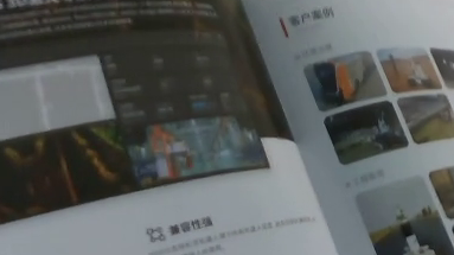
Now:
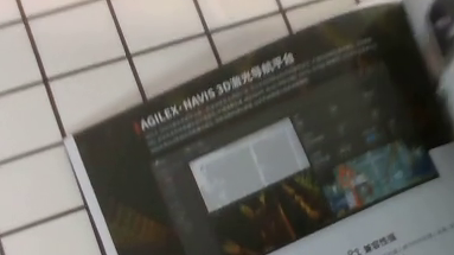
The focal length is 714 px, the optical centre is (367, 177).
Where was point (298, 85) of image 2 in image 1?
[117, 24]
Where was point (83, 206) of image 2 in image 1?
out of view
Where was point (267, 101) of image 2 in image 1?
[71, 31]
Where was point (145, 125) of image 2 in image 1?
out of view
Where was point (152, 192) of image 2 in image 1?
out of view
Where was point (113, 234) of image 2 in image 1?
out of view
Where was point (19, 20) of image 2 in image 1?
out of view
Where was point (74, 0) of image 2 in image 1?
out of view
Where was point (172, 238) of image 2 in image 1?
out of view
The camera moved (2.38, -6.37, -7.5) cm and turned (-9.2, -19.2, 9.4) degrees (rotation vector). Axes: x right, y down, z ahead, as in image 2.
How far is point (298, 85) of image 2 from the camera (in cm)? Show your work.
Same point in image 1: (117, 24)
Lens distortion: small
Corrected for the turn = (117, 24) rotated by (9.2, 19.2, -9.4) degrees = (330, -64)
Parallax in y = -64 - 85 = -149 px
Pixels from centre = -64 - 177 = -241 px
Depth = (focal length * move down - pixels from centre * move ahead) / parallax = (714 * (-6.37) - (-241) * (-7.5)) / (-149) = (-4548.18 - 1807.5) / (-149) = -6355.68 / (-149) = 42.7 cm
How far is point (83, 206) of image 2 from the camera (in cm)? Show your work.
Same point in image 1: out of view, so can't triangulate
Depth by eye: about 41.5 cm
